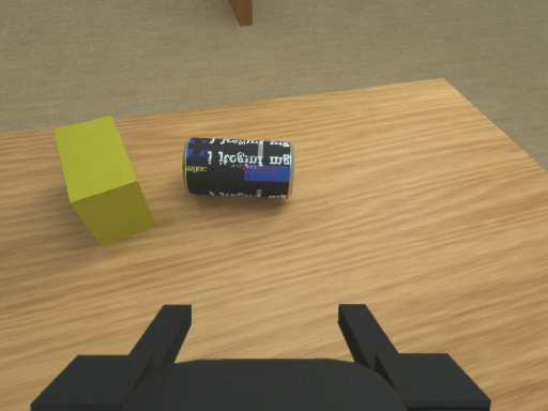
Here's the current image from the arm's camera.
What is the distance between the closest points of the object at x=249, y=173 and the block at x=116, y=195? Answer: 1.7 inches
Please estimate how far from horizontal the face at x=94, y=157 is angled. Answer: 0 deg
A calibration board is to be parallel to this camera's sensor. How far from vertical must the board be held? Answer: 51 deg
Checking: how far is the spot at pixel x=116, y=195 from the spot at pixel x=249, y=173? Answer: 5.2 inches
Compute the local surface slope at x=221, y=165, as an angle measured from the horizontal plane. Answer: 41 deg
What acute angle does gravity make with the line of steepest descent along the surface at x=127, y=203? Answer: 0 deg
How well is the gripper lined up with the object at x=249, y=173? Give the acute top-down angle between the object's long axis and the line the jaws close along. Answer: 1 deg
